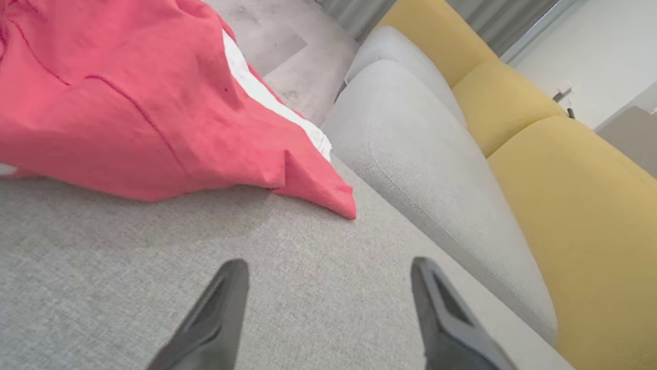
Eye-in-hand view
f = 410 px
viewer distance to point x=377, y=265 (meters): 0.32
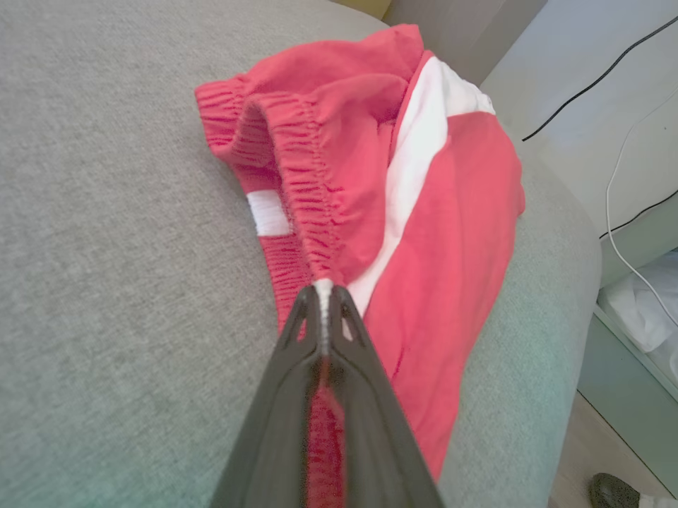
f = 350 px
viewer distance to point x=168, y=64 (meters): 0.17
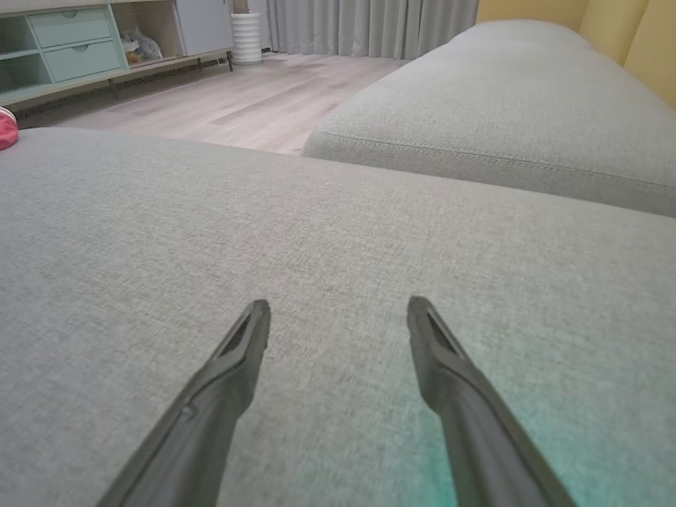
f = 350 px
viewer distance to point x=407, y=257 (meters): 0.16
